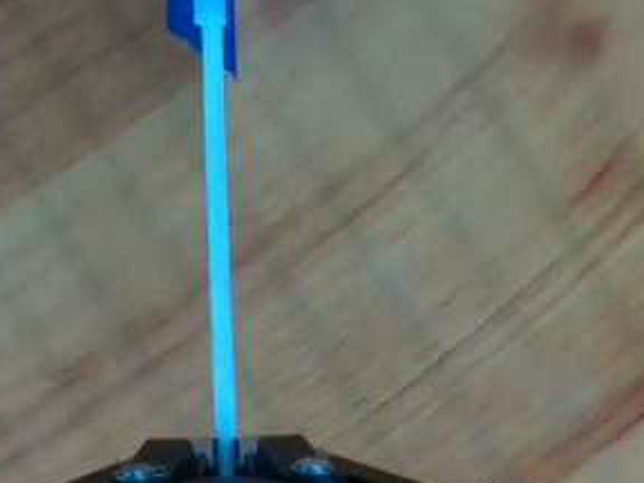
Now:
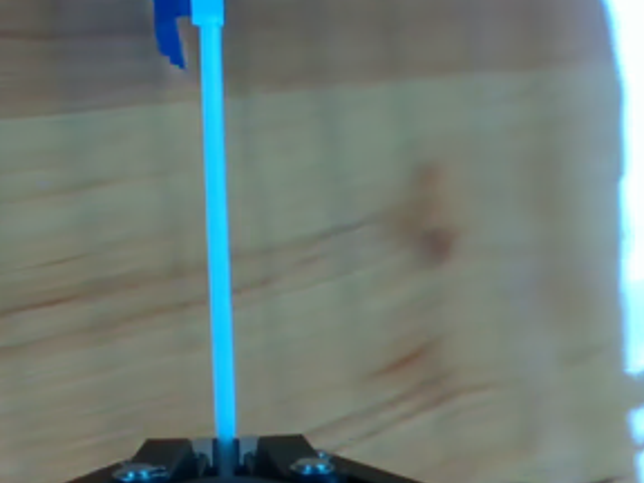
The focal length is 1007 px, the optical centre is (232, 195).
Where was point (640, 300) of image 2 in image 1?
hidden
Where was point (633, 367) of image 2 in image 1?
hidden
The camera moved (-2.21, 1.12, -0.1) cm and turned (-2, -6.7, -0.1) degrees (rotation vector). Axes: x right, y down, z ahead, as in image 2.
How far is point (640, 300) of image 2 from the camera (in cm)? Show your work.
Match in image 1: hidden, so can't triangulate
Depth by eye: about 52.4 cm
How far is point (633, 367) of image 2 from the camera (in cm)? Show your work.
Match in image 1: hidden, so can't triangulate
Depth by eye: about 52.2 cm
